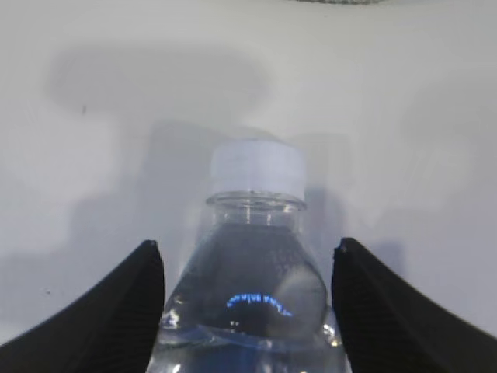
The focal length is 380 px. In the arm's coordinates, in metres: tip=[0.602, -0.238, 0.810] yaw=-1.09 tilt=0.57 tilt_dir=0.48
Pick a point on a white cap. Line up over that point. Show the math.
White cap: at (245, 165)
Spot straight below the gripper: (245, 247)
Offset right in the image ≈ 0.000 m
Offset up in the image ≈ 0.026 m
Image right, in the arm's axes = (cos(yaw), sin(yaw)) = (cos(-1.09), sin(-1.09)) = (0.462, -0.887)
Image up, in the arm's axes = (-sin(yaw), cos(yaw)) = (0.887, 0.462)
Move = offset right * image right + offset up * image up = 0.000 * (0.462, -0.887) + 0.026 * (0.887, 0.462) = (0.023, 0.012) m
New position = tip + move = (0.602, -0.238) + (0.023, 0.012) = (0.625, -0.226) m
Length of the move = sqrt(0.023^2 + 0.012^2) = 0.026 m
Lined up already (within 0.02 m)? 0.026 >= 0.02, so no
